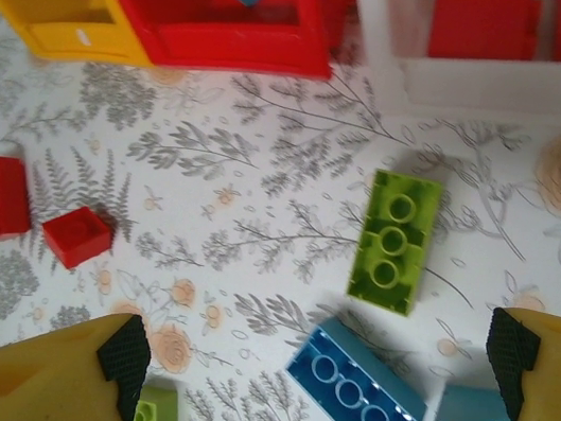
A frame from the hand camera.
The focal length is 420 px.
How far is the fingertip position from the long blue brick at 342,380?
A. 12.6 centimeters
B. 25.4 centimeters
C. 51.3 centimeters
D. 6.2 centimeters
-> A. 12.6 centimeters
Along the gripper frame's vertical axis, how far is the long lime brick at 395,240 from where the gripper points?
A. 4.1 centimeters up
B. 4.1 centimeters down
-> B. 4.1 centimeters down
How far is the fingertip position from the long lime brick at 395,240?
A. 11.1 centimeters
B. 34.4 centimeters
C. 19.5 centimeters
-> A. 11.1 centimeters
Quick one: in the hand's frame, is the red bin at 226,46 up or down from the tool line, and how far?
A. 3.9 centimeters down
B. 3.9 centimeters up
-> B. 3.9 centimeters up
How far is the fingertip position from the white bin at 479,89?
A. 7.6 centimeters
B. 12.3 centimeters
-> B. 12.3 centimeters
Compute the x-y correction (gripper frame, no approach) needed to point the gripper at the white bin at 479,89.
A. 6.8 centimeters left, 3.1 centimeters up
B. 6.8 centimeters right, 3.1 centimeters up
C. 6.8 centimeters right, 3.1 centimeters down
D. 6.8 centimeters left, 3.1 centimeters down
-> B. 6.8 centimeters right, 3.1 centimeters up
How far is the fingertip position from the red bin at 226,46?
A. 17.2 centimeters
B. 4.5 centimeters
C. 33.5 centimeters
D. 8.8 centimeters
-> A. 17.2 centimeters
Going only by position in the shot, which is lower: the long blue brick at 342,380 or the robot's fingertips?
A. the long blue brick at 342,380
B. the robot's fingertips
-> A. the long blue brick at 342,380
